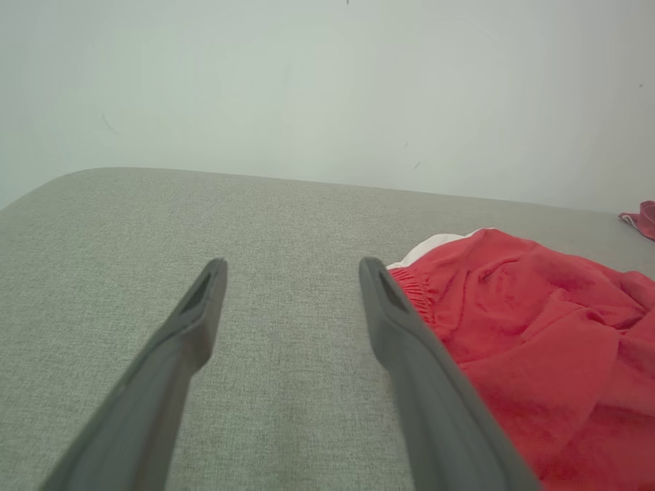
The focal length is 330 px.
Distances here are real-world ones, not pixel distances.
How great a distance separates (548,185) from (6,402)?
35.07 inches

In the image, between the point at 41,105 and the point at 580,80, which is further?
the point at 580,80

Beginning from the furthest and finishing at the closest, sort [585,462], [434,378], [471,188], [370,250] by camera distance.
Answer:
1. [471,188]
2. [370,250]
3. [585,462]
4. [434,378]

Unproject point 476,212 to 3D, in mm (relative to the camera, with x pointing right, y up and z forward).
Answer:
(199, 44, 469)

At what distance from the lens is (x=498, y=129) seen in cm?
67.0

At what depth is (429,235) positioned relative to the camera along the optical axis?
373mm

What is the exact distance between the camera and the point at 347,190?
1.559 feet

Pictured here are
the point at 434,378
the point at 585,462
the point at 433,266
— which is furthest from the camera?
the point at 433,266

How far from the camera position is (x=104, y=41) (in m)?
0.512

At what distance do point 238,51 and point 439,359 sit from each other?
61.5 cm

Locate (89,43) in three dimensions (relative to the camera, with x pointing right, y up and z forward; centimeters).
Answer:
(-39.6, 34.1, 50.9)

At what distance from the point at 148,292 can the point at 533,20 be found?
2.367 feet

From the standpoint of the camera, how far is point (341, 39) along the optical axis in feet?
1.844

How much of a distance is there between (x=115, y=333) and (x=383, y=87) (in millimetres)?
578

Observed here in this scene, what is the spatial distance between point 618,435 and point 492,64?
1.993 feet

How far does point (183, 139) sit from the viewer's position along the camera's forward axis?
1.975ft

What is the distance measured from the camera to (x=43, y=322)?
0.204 metres

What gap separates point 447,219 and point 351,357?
0.260 metres

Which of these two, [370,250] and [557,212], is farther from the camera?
[557,212]

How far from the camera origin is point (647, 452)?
7.55 inches

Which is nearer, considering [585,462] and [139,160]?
[585,462]

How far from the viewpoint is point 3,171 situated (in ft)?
1.909

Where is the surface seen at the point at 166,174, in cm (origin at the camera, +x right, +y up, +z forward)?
(-23.0, 10.3, 45.4)
